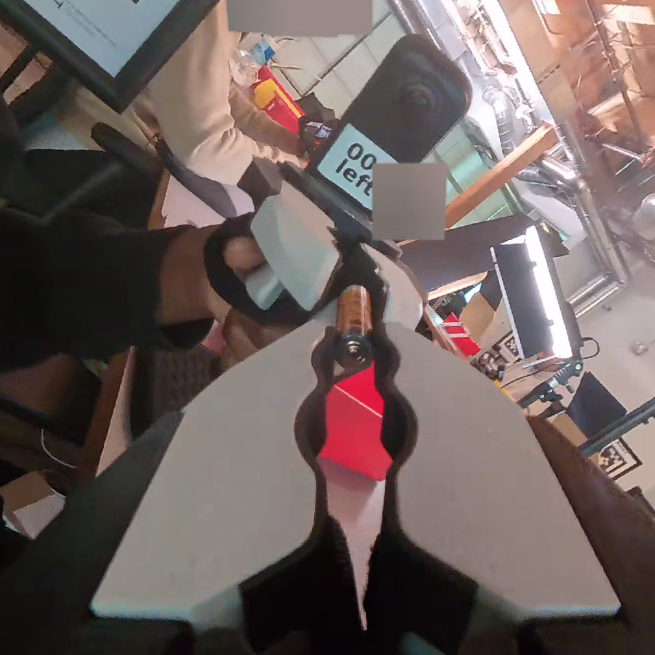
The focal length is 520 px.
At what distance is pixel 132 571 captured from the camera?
0.067 m

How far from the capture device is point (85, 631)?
0.199 ft

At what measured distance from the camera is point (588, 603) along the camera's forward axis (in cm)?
6.1

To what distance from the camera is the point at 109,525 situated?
74 mm

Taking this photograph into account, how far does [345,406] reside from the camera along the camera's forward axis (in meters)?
0.558

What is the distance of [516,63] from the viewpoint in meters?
4.888

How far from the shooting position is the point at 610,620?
5.9 cm

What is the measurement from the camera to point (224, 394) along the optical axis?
0.100m

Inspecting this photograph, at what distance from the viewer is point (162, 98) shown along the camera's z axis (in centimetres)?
90.8
